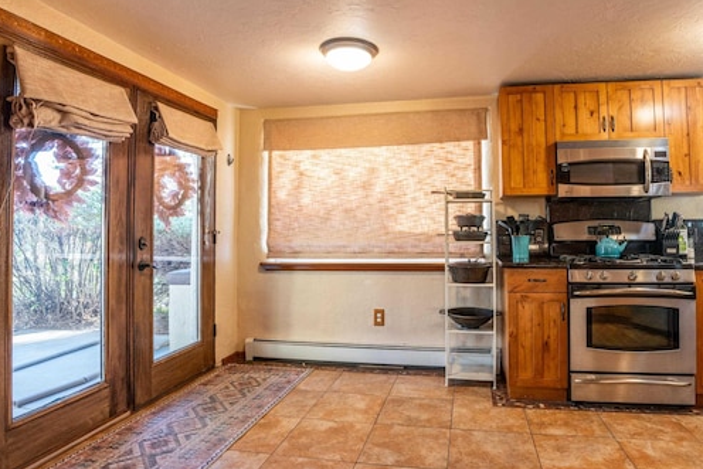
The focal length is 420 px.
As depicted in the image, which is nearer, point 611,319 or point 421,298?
point 611,319

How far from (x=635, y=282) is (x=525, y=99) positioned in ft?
4.76

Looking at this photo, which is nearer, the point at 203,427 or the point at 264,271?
the point at 203,427

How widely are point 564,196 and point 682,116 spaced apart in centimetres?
97

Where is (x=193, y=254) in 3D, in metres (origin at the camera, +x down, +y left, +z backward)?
(0.15, 1.16, -3.22)

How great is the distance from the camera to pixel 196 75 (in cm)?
303

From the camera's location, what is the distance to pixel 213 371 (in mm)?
3350

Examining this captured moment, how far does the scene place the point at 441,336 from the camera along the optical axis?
3.32 m

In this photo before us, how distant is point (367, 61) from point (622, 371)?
97.5 inches

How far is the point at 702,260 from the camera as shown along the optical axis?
9.44 feet

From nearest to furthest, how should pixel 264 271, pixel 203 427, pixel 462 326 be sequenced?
pixel 203 427, pixel 462 326, pixel 264 271

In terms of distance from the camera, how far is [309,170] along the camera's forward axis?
142 inches

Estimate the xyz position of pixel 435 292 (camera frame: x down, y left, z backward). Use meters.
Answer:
(0.47, -0.69, -3.33)

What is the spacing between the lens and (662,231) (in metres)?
2.86

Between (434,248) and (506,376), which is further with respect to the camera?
(434,248)

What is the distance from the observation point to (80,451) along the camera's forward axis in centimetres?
218

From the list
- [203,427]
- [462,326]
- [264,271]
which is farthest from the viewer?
[264,271]

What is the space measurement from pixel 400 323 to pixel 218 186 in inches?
72.5

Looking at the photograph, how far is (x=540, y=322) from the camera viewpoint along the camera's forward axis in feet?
8.49

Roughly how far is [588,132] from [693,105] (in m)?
0.71

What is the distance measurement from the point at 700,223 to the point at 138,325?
13.0 feet

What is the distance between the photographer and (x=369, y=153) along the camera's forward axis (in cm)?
347

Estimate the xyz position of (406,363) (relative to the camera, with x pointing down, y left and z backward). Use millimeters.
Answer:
(1045, -450, -3327)
